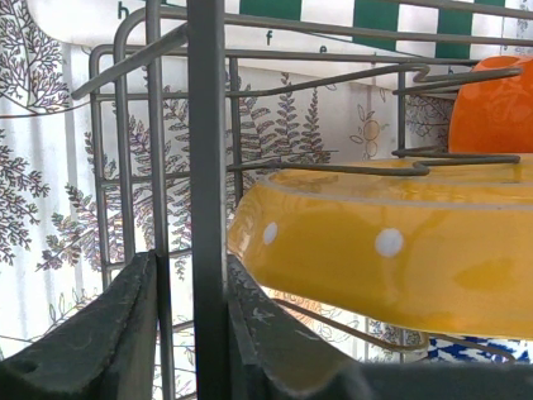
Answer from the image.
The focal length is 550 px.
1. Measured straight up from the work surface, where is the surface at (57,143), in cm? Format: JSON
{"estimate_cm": 0.0}
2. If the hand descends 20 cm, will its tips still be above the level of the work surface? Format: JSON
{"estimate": false}
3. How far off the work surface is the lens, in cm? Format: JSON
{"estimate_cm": 19.6}
